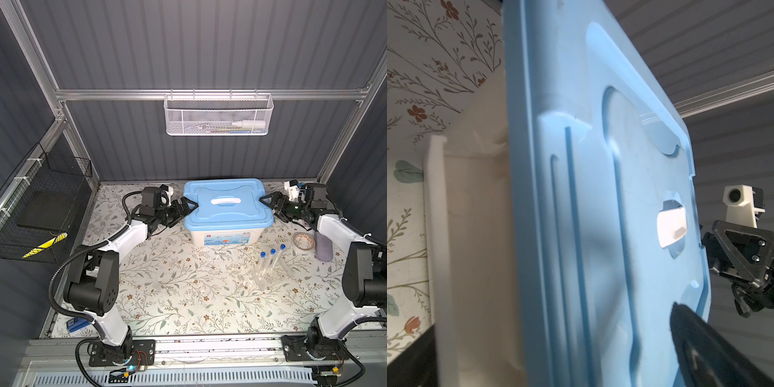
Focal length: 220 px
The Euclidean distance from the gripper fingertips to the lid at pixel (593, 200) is 0.050 m.
